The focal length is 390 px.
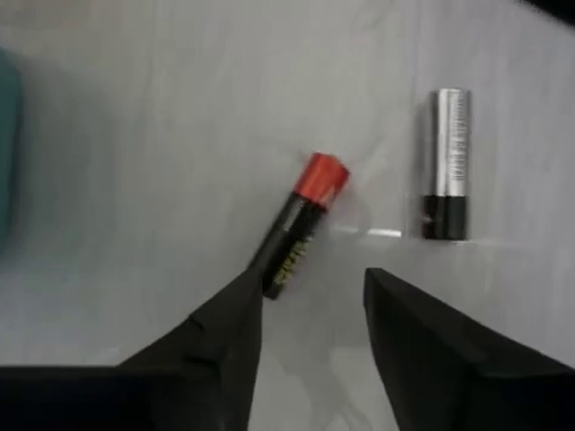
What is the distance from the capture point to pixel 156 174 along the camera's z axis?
5.20 inches

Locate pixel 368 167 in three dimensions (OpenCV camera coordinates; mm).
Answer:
(27, -16, 133)

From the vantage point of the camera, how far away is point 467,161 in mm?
126

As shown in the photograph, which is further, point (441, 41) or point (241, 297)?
point (441, 41)

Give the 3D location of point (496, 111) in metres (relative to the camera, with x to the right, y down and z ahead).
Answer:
(0.071, -0.035, 0.134)

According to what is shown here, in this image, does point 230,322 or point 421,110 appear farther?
point 421,110

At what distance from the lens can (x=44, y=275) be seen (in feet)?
0.43

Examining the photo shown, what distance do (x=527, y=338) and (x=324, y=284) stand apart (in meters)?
0.07

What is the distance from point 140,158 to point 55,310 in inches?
2.39

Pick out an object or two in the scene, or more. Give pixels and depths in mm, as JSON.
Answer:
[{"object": "red-capped battery", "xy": [298, 225], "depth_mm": 121}, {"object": "silver battery", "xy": [446, 164], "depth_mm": 123}]

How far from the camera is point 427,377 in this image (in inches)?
2.77

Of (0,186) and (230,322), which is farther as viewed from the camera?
(0,186)

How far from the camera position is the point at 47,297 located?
0.13m

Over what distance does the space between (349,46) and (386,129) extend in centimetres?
3.2

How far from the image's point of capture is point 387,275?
10.1cm

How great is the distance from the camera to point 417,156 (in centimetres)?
13.3

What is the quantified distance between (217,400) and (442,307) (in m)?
0.05

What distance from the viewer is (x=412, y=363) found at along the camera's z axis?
7.6 cm
